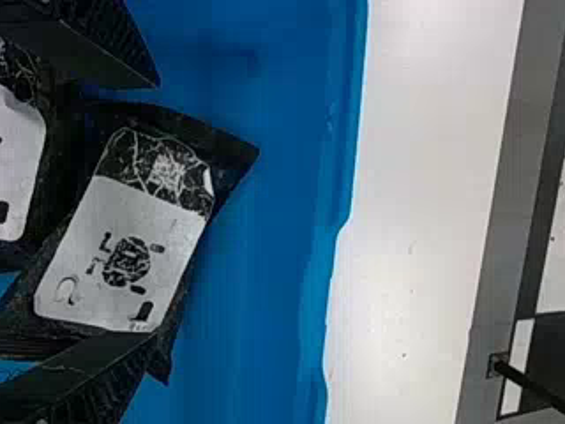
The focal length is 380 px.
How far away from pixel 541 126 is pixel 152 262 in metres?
1.575

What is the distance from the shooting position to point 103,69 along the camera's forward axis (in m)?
0.152

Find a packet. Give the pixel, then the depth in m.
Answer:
(122, 257), 0.176 m

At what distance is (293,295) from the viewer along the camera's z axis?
0.642 feet

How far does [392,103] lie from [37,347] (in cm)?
24.6

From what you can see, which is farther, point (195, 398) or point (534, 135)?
point (534, 135)

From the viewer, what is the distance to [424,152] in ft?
0.909

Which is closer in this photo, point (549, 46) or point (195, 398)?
point (195, 398)

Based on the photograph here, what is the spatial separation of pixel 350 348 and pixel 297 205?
0.143 meters

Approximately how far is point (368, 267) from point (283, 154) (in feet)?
0.384

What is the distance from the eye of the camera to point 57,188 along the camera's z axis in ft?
0.596

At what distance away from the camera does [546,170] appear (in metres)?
1.386

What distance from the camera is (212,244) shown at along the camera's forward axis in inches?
9.41

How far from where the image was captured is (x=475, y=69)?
28.2cm

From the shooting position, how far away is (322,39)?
17.6 centimetres

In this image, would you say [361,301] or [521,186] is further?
[521,186]

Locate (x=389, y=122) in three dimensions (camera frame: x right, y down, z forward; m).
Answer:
(0.075, -0.063, 0.264)

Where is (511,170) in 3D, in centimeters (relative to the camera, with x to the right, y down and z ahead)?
(82.5, -15.0, 132.6)
